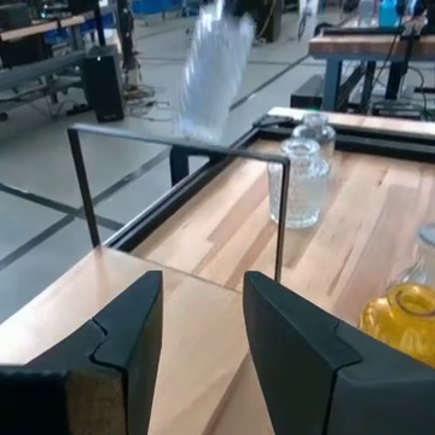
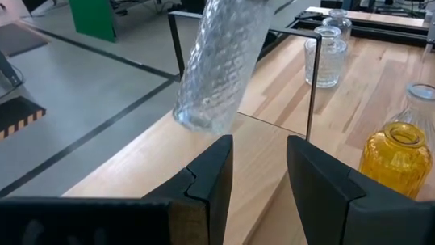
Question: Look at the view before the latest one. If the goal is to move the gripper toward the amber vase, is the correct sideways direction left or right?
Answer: right

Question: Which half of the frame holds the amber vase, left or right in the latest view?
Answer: right

